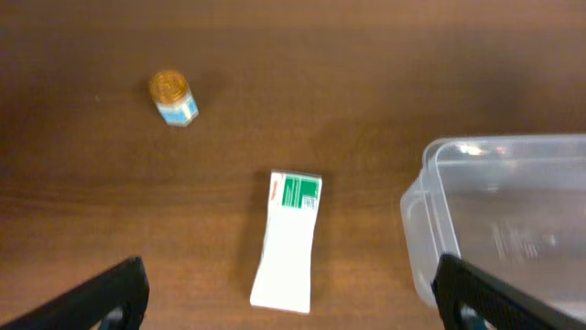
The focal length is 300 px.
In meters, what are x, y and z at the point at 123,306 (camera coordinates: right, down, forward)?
(-0.047, 0.039, 0.081)

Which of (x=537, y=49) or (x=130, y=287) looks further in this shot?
(x=537, y=49)

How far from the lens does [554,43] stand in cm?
42.1

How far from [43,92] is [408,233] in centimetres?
47.2

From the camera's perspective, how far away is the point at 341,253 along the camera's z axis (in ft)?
0.97

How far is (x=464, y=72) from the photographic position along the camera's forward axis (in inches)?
15.60

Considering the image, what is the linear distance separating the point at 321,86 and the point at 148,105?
0.22 meters

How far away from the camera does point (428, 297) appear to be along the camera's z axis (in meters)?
0.28

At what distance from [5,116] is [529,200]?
2.016 ft

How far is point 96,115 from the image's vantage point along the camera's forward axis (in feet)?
1.18

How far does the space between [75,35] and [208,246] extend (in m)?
0.37

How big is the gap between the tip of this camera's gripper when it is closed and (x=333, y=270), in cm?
20.8

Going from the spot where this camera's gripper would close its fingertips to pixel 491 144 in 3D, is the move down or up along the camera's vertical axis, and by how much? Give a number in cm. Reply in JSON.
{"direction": "up", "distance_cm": 5.1}

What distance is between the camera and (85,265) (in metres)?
0.29

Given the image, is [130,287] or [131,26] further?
[131,26]

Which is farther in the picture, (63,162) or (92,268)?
(63,162)

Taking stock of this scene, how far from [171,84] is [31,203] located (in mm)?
195

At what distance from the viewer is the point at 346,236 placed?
30.2 cm

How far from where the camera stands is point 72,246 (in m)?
0.29

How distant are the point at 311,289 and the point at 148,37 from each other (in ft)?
1.30

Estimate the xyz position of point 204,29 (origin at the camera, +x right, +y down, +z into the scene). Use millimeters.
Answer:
(-129, -195, 423)

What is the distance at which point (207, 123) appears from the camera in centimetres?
35.7

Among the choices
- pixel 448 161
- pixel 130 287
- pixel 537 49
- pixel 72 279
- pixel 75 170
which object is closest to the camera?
pixel 130 287

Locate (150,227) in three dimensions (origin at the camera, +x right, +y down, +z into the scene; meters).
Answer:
(-0.147, 0.063, 0.303)

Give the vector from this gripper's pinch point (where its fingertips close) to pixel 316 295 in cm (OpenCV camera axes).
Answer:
(2.1, 8.8, 18.3)

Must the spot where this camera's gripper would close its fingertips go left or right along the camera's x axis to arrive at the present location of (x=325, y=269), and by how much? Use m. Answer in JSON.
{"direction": "right", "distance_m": 0.031}

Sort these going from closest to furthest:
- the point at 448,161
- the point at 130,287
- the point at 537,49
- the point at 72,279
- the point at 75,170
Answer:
1. the point at 130,287
2. the point at 448,161
3. the point at 72,279
4. the point at 75,170
5. the point at 537,49
